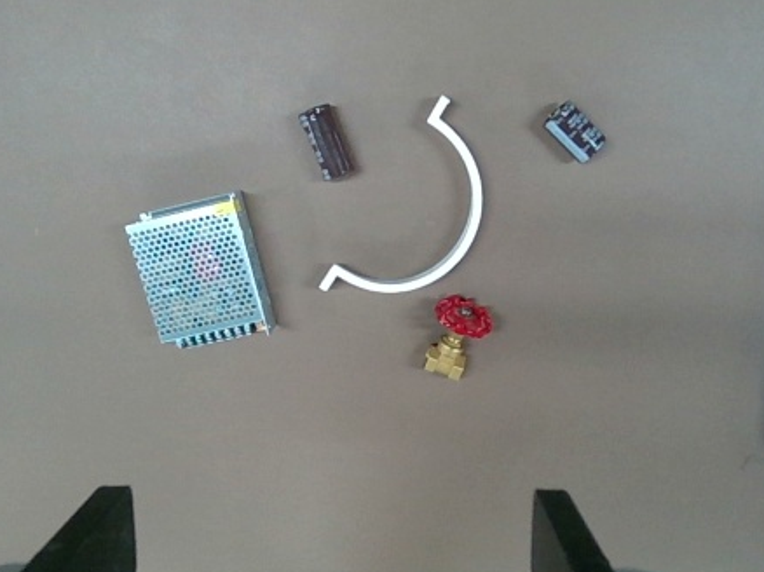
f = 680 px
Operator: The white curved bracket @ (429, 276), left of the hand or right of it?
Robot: I'm going with right.
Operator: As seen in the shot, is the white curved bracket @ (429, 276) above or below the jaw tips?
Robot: The white curved bracket @ (429, 276) appears above the jaw tips in the shot.
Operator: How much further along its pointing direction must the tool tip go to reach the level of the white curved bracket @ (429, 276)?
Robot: Approximately 44.3 centimeters.
